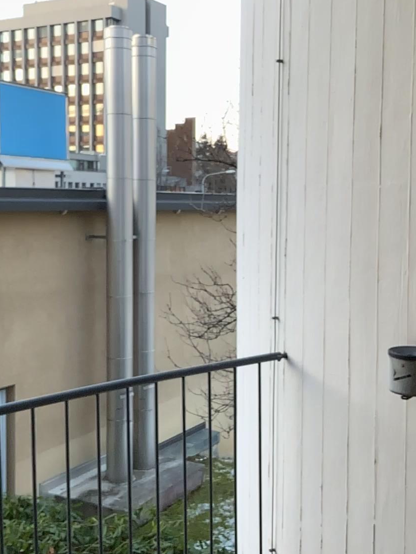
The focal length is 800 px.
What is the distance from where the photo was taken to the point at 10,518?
2.56 metres

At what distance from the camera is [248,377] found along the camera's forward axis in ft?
11.6

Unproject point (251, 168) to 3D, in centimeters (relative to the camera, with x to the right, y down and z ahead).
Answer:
(20, -49, 359)

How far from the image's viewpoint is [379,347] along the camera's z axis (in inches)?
114

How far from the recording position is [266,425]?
11.2 feet

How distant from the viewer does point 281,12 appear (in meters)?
3.26

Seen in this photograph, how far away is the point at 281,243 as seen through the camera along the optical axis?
10.9 ft

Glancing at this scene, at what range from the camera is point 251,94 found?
3.55 m

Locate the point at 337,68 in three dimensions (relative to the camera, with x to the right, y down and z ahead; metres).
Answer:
(0.48, -0.78, 2.96)

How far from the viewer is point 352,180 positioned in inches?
116

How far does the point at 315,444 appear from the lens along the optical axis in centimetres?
316

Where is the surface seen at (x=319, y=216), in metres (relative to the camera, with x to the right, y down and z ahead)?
(0.43, -0.23, 3.09)
